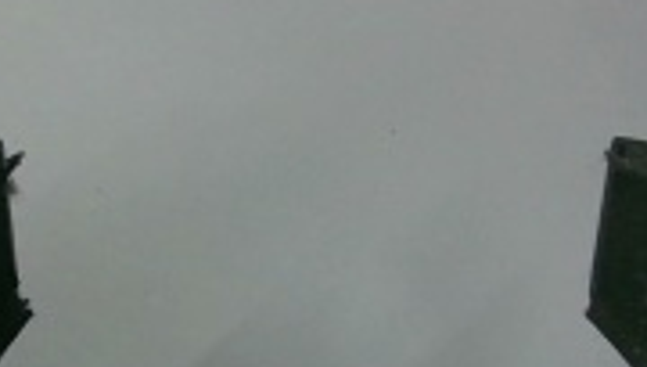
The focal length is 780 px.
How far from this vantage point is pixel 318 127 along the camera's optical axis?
0.171 meters

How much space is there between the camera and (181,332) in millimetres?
139

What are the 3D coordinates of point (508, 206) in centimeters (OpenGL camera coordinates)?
(3.6, -0.4, -16.1)

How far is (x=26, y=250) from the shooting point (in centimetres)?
14.7

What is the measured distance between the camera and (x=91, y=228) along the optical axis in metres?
0.151

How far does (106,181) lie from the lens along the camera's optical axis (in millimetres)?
158

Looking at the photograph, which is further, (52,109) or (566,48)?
(566,48)

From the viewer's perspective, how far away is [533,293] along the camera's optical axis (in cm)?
15.0

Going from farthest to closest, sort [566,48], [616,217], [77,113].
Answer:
[566,48], [77,113], [616,217]

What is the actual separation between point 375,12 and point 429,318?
8.3 centimetres

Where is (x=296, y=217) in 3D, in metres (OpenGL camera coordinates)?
(-0.006, -0.007, -0.156)

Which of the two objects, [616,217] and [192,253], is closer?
[616,217]

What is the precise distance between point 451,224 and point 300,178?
31 millimetres

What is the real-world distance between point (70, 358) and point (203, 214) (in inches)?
1.48

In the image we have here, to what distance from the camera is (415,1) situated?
0.198 meters

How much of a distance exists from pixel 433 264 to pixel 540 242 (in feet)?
0.072

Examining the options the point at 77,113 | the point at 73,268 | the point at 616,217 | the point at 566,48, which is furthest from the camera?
the point at 566,48

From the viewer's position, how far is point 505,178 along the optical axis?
0.166 metres

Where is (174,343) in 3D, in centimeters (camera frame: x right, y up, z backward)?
(-2.7, -2.8, -13.8)

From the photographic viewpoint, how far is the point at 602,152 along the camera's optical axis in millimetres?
172

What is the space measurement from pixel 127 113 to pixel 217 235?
3.8 centimetres

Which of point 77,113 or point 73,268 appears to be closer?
point 73,268

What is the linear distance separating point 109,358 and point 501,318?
7.0 cm
